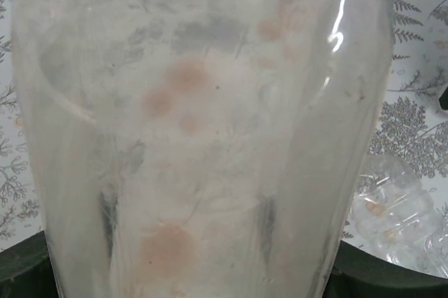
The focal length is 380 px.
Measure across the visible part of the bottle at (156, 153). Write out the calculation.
Physical span ≈ 31.4 cm
Edges: (30, 153), (363, 153)
Span in the image = 363 − 30 = 333 px
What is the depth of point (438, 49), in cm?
40.2
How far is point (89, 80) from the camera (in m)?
0.312
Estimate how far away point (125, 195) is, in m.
0.310
